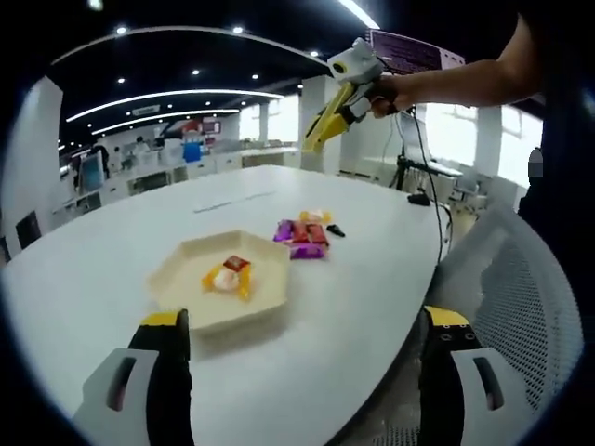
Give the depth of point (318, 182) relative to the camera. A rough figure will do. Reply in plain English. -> The camera is 86 centimetres from point (318, 182).
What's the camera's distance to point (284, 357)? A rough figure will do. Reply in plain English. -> It's 17 centimetres away.
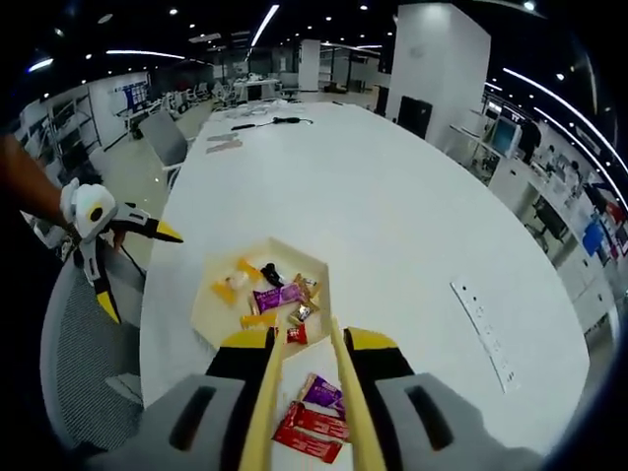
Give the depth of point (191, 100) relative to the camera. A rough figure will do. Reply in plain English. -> The camera is 478 centimetres from point (191, 100).
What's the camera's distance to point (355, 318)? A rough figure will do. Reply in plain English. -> It's 30 centimetres away.
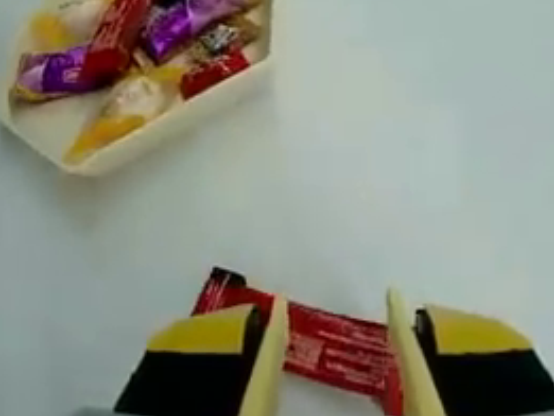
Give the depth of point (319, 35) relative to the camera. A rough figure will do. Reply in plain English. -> The camera is 26 centimetres from point (319, 35).
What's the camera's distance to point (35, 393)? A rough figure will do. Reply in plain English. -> It's 19 centimetres away.
